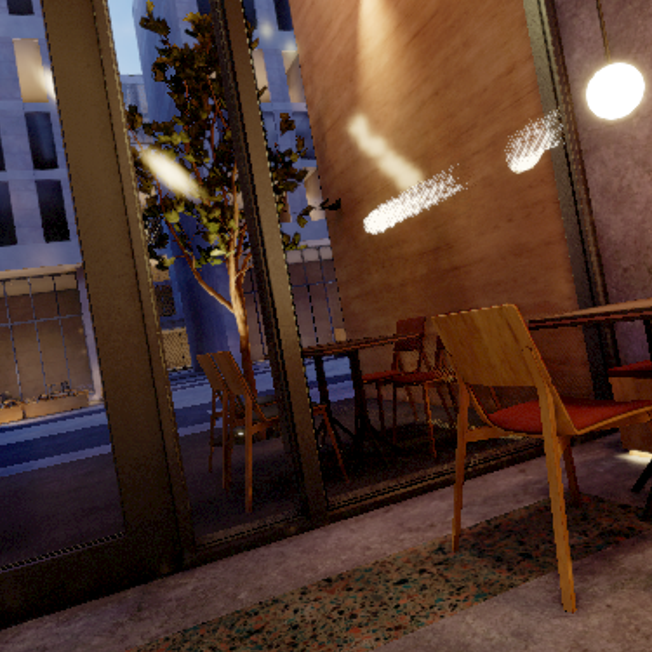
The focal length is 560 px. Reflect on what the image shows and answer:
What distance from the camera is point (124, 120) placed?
2.36 meters

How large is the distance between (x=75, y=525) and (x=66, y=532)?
0.11 m

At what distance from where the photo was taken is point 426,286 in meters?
5.08

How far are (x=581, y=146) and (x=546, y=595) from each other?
2.64m

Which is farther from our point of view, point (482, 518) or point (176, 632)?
point (482, 518)

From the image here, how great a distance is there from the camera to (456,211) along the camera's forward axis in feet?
14.8

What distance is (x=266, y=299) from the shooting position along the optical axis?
2562 mm

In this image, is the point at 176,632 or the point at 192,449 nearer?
the point at 176,632

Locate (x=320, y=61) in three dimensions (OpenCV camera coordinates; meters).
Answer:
(-0.05, -3.09, 6.42)

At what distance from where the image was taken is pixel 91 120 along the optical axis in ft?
7.64

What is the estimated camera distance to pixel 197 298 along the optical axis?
1338 inches

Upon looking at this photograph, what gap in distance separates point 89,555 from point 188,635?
2.18 feet

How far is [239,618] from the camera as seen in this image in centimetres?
183

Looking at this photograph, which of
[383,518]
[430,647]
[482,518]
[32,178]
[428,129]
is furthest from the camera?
[32,178]

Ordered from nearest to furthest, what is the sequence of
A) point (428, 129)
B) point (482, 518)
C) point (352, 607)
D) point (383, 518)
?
1. point (352, 607)
2. point (482, 518)
3. point (383, 518)
4. point (428, 129)

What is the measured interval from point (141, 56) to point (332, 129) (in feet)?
133

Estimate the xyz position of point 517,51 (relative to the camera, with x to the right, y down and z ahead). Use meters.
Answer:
(1.27, -1.83, 3.62)

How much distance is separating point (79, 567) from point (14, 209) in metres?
25.4

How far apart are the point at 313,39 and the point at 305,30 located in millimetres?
300

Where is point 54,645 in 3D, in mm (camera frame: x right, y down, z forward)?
(-886, 1047, 1878)

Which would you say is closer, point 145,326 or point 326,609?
point 326,609

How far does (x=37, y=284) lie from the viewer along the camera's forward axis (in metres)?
28.1

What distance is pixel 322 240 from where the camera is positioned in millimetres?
29271
